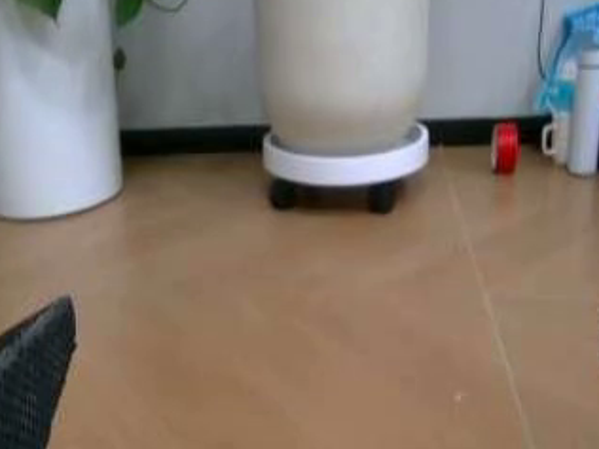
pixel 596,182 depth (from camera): 1.47 m
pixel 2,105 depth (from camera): 1.40 m
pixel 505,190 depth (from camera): 1.46 m
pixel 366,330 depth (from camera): 0.96 m
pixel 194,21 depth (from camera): 1.85 m
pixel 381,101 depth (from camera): 1.32 m
